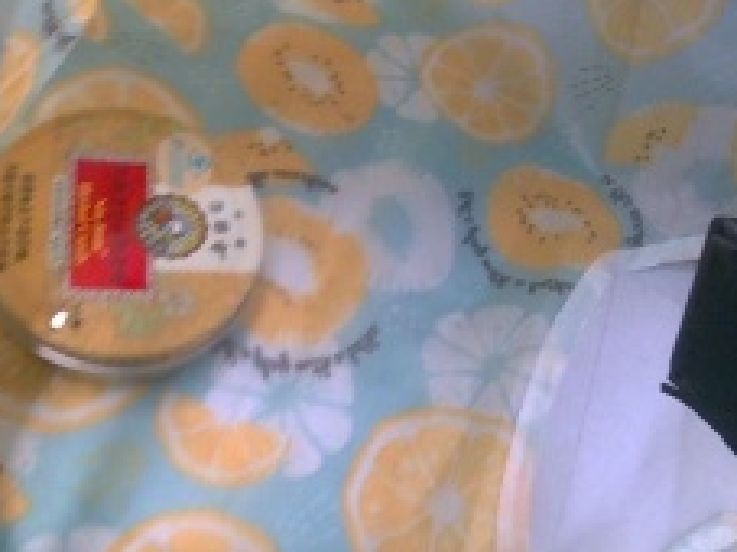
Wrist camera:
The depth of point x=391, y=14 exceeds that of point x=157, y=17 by 1.4 inches.
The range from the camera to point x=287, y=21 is 9.8 inches.
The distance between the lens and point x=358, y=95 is 9.6 inches.
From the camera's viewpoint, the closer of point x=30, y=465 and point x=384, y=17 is point x=30, y=465.
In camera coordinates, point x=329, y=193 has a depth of 8.7 inches.
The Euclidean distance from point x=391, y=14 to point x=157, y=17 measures 3.4 inches.
